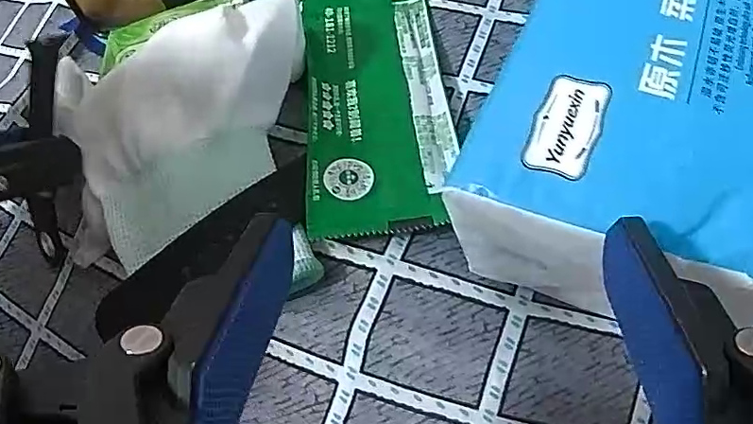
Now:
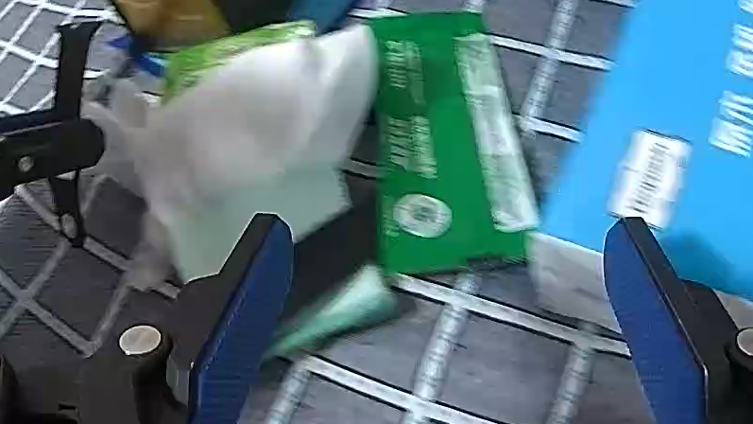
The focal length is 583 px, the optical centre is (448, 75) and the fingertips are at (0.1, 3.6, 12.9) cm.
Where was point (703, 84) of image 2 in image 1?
[634, 30]
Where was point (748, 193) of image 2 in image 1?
[677, 139]
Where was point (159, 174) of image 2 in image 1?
[94, 148]
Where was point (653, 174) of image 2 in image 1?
[571, 122]
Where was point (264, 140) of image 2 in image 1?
[190, 108]
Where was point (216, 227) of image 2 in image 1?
[147, 197]
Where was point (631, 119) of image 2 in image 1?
[553, 69]
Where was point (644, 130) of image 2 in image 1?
[564, 76]
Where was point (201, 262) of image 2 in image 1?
[136, 234]
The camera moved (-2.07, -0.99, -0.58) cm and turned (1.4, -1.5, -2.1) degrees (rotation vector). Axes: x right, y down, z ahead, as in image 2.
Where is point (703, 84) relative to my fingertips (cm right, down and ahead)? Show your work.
Match in image 1: (634, 30)
Lens distortion: too large to triangulate
Depth by eye ≈ 16.0 cm
Right of the camera ≈ 7.5 cm
Down from the camera ≈ 0.3 cm
Offset = (right, down, depth) − fingertips = (7.5, 0.3, 16.0) − (0.1, 3.6, 12.9) = (7.4, -3.3, 3.1) cm
Would closing now pinch that exact spot? no
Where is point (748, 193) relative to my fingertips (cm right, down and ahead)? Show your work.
Match in image 1: (677, 139)
Lens distortion: too large to triangulate
Depth by eye ≈ 13.6 cm
Right of the camera ≈ 7.9 cm
Down from the camera ≈ 3.1 cm
Offset = (right, down, depth) − fingertips = (7.9, 3.1, 13.6) − (0.1, 3.6, 12.9) = (7.8, -0.5, 0.7) cm
Would closing now pinch that exact spot? no
